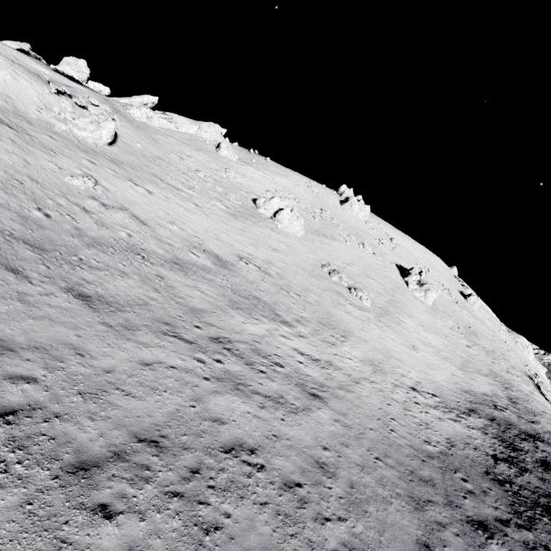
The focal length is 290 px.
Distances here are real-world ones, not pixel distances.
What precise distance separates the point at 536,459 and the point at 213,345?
23872mm

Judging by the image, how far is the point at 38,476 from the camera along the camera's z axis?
5.98 m

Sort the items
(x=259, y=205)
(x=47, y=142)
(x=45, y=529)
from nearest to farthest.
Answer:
(x=45, y=529) < (x=47, y=142) < (x=259, y=205)

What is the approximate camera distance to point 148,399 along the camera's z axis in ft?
30.0

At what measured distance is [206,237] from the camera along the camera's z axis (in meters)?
23.8

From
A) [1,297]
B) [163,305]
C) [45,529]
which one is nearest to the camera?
[45,529]

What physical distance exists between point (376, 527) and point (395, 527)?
3.09 ft

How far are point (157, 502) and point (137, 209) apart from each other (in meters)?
19.2

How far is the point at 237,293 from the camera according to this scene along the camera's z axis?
63.1ft

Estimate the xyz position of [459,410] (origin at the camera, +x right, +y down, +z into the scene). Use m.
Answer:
(14.02, 10.30, 22.11)

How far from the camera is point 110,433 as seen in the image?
7.56m

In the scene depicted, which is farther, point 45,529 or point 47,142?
point 47,142

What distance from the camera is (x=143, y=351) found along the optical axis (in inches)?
428

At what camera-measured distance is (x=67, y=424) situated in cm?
716

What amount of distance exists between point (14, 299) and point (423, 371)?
1106 inches

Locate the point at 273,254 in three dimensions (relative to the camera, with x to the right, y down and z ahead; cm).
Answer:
(-17, -203, 2842)

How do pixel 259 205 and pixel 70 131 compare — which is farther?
pixel 259 205

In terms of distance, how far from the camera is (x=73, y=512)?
18.9 feet

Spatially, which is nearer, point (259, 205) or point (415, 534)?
point (415, 534)

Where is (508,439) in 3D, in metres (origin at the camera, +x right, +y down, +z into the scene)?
(16.93, 11.93, 21.10)

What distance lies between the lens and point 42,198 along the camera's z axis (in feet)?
50.8

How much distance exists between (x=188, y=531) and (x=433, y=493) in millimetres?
10980

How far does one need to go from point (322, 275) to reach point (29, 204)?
2414 centimetres
